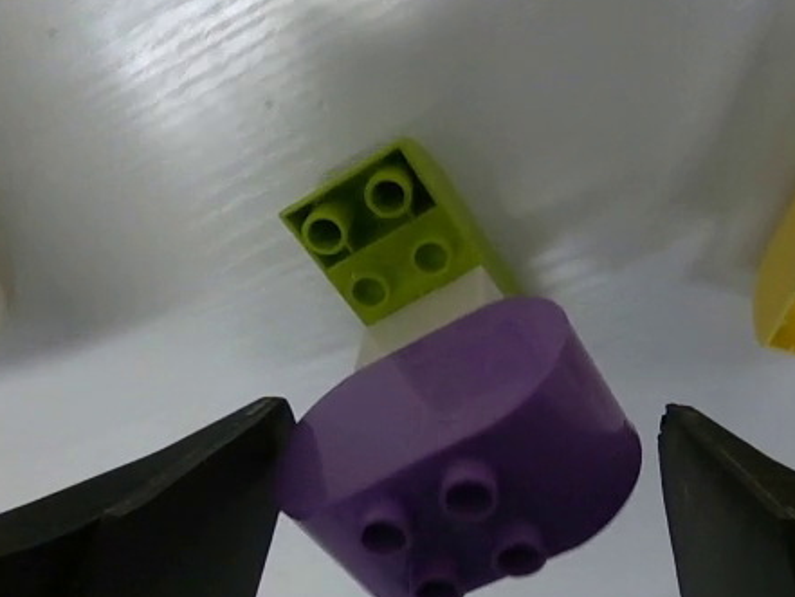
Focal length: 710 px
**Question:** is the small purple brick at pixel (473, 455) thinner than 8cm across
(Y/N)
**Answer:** Y

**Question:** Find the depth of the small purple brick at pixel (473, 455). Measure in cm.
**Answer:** approx. 11.0cm

